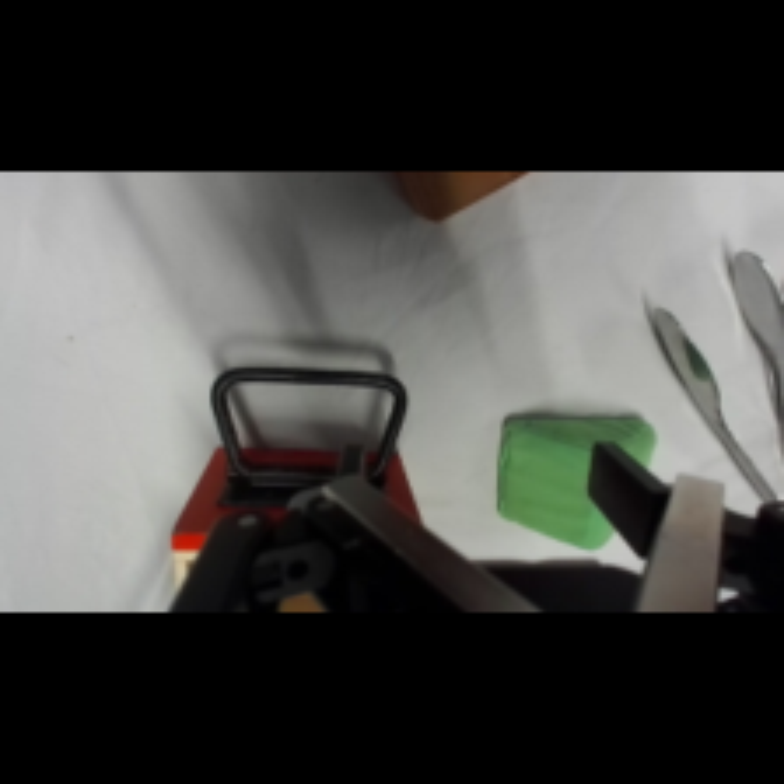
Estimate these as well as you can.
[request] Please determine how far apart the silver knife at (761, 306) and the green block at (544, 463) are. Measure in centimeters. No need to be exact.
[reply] 17cm
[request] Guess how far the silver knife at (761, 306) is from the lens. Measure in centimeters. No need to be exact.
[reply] 26cm
